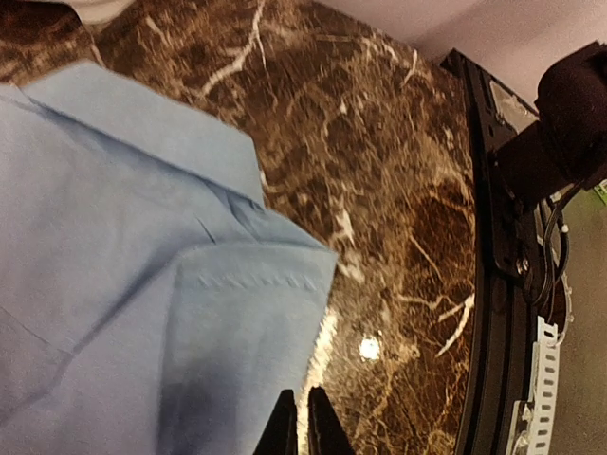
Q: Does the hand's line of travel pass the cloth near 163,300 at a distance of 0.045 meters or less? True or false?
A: false
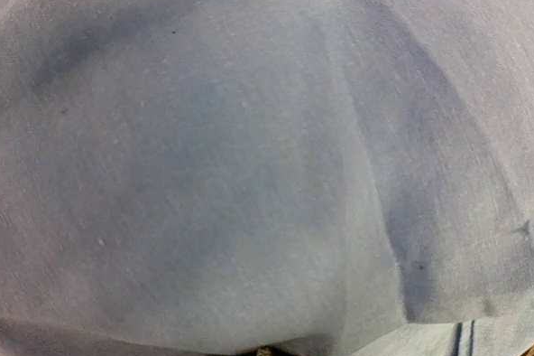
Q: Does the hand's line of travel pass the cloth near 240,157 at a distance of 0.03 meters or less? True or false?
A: false
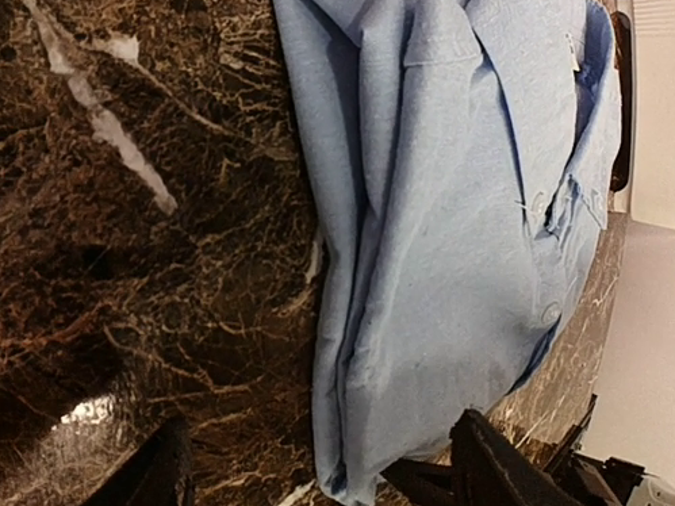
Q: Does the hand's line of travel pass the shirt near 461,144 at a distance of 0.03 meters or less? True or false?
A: false
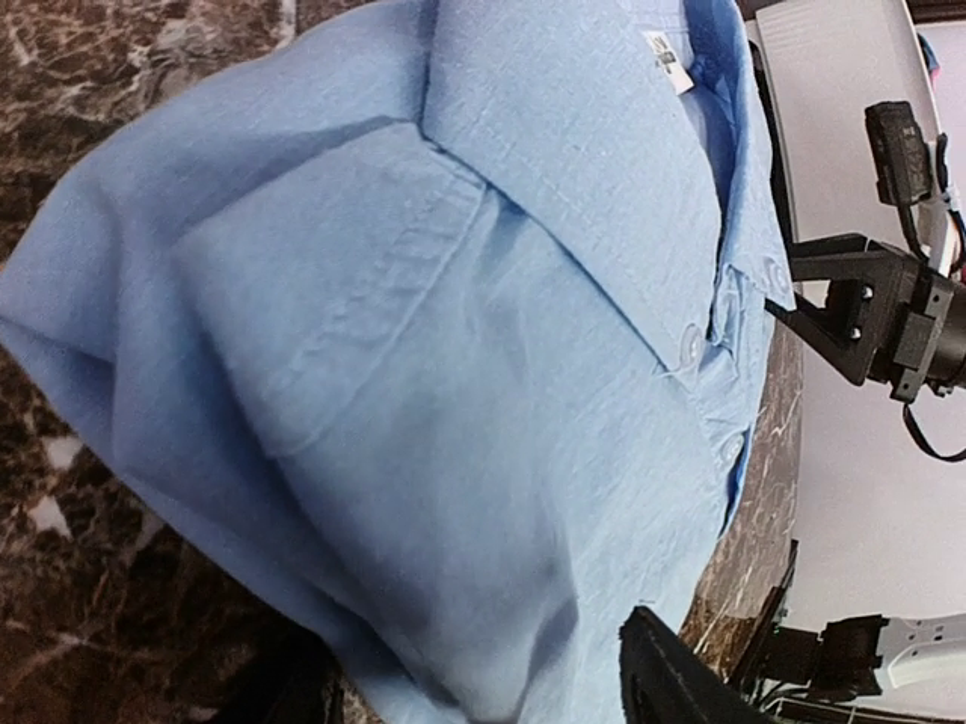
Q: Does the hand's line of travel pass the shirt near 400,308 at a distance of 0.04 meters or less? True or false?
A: false
